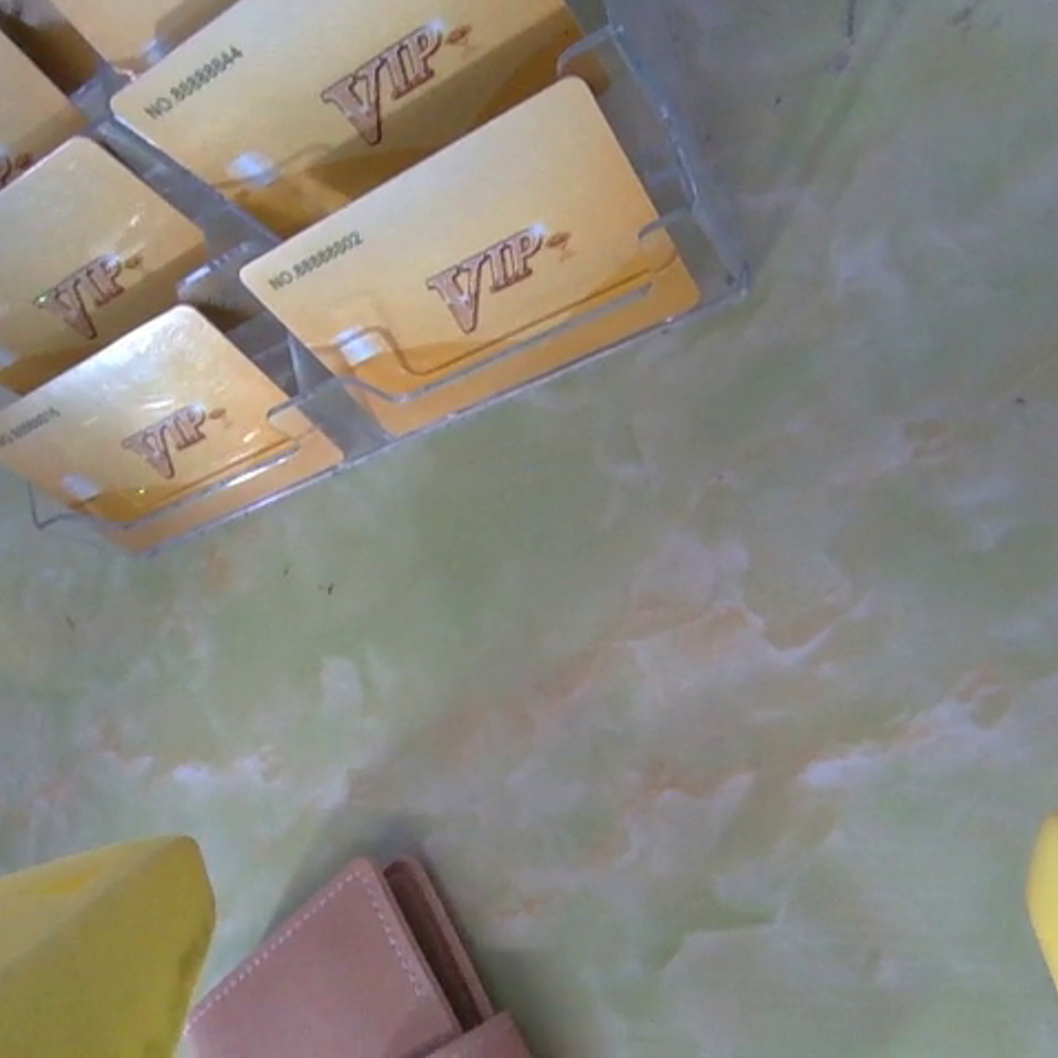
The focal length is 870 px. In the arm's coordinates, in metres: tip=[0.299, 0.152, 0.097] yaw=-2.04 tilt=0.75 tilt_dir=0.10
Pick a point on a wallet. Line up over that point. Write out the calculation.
Wallet: at (364, 974)
Spot straight below the gripper: (811, 780)
Gap right in the image ≈ -0.098 m
Gap up in the image ≈ -0.043 m
Image right, in the arm's axes = (cos(yaw), sin(yaw)) = (cos(-2.04), sin(-2.04)) = (-0.452, -0.892)
Image up, in the arm's axes = (-sin(yaw), cos(yaw)) = (0.892, -0.452)
Move = gap right * image right + gap up * image up = -0.098 * (-0.452, -0.892) + (-0.043) * (0.892, -0.452) = (0.006, 0.107) m
New position = tip + move = (0.299, 0.152) + (0.006, 0.107) = (0.305, 0.259) m
Distance to move = sqrt(0.006^2 + 0.107^2) = 0.107 m
Lined up before moving (within 0.02 m)? 0.107 >= 0.02, so no
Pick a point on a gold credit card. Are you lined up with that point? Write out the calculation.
Gold credit card: at (78, 253)
Spot straight below the gripper: (811, 780)
Gap right in the image ≈ -0.144 m
Gap up in the image ≈ 0.119 m
Image right, in the arm's axes = (cos(yaw), sin(yaw)) = (cos(-2.04), sin(-2.04)) = (-0.452, -0.892)
Image up, in the arm's axes = (-sin(yaw), cos(yaw)) = (0.892, -0.452)
Move = gap right * image right + gap up * image up = -0.144 * (-0.452, -0.892) + 0.119 * (0.892, -0.452) = (0.171, 0.075) m
New position = tip + move = (0.299, 0.152) + (0.171, 0.075) = (0.470, 0.227) m
Distance to move = sqrt(0.171^2 + 0.075^2) = 0.187 m
Lined up (within 0.02 m)? 0.187 >= 0.02, so no
